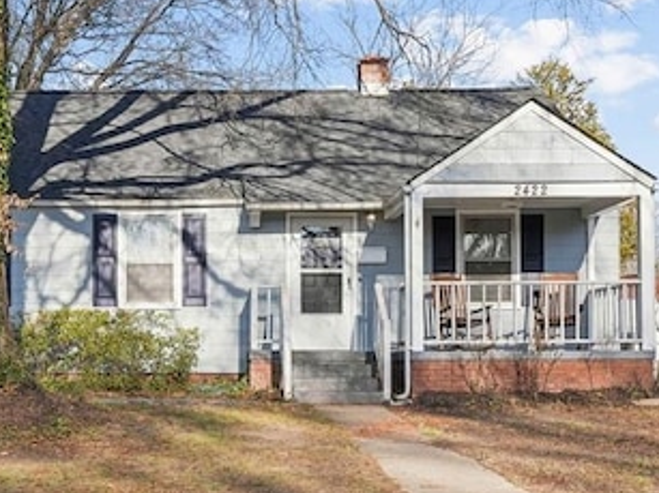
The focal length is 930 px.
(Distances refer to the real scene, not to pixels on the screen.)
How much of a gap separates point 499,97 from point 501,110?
662 mm

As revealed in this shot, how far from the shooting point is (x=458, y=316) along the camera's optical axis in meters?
14.4

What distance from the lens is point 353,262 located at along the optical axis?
1486cm

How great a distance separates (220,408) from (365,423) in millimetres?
1791

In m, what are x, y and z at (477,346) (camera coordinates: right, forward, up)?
(2.02, 13.31, -1.39)

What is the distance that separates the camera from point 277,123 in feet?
55.9

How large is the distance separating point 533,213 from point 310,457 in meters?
8.35

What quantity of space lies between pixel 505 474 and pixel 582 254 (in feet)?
27.2

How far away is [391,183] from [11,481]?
9769mm

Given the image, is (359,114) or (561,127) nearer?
(561,127)

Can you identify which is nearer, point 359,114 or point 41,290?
point 41,290

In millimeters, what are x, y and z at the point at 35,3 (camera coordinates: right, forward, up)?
(-7925, 24509, 6602)

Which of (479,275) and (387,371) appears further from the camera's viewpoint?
(479,275)

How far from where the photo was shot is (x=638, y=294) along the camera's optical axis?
1382cm

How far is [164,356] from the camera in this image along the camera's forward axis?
13590 millimetres

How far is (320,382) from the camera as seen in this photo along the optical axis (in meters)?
13.3

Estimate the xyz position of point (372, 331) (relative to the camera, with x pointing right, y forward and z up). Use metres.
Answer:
(0.64, 14.73, -1.33)

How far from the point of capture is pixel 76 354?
13.1 metres

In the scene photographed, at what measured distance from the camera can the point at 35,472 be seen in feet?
22.1

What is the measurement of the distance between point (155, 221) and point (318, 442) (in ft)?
21.4

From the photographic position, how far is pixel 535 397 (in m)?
12.9
